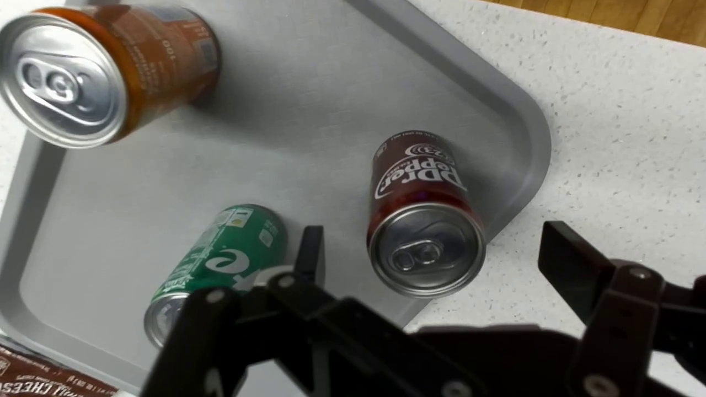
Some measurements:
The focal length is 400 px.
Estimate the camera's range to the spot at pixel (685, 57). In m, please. 0.244 meters, roughly.
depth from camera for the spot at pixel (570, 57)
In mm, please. The spot at pixel (570, 57) sits about 247 millimeters away.
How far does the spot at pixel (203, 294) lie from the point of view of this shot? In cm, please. Maybe 10.7 centimeters.
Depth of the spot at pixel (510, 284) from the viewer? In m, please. Its depth is about 0.326 meters.
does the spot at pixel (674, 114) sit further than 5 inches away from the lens yes
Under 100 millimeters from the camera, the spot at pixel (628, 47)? no
